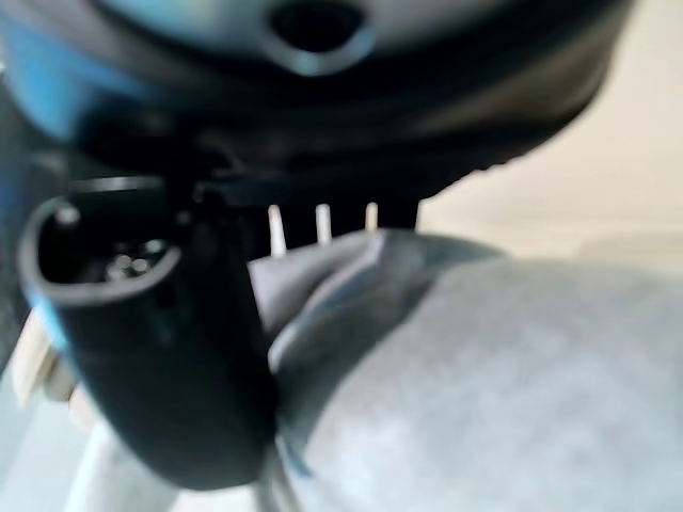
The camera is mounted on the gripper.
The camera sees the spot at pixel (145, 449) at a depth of 7.6 centimeters.
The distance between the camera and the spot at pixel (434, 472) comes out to 7.3 centimeters.
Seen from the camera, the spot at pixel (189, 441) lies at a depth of 7.8 centimeters.
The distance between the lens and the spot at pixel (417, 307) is 8.6 centimeters.
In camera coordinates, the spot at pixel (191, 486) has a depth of 9.0 centimeters.
